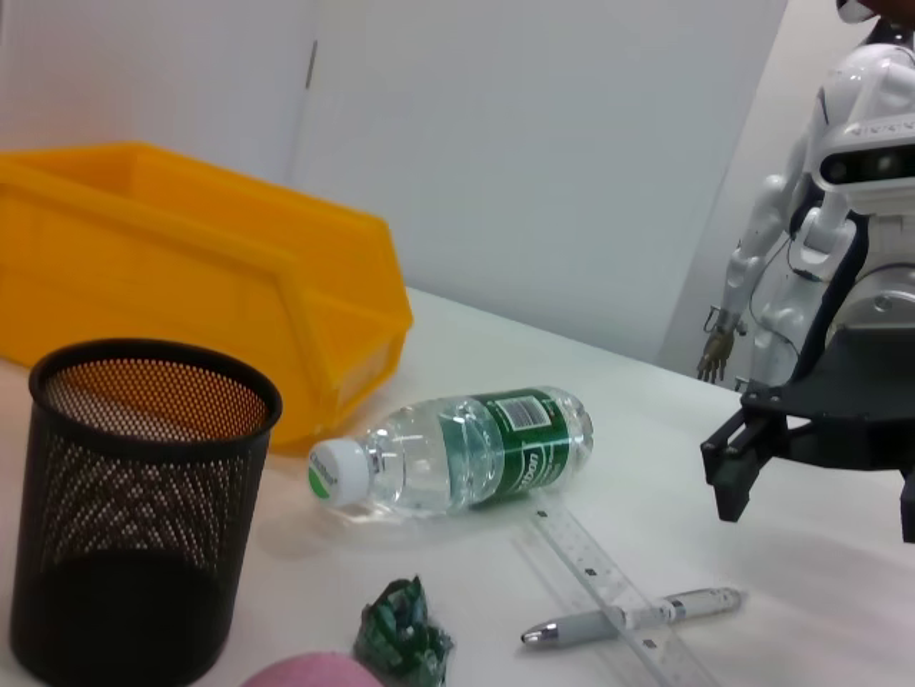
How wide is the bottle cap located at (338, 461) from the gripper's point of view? 3 centimeters
